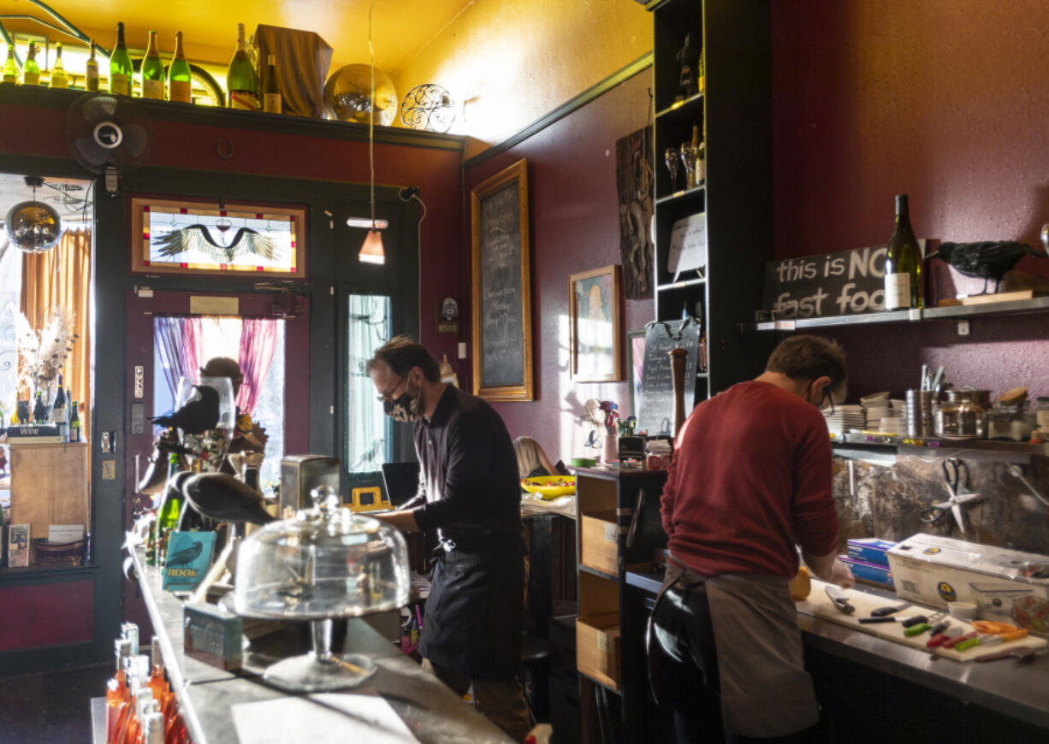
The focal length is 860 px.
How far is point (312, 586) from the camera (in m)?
1.44
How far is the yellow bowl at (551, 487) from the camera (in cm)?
426.2
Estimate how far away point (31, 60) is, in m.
5.30
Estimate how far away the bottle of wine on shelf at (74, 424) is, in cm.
581.8
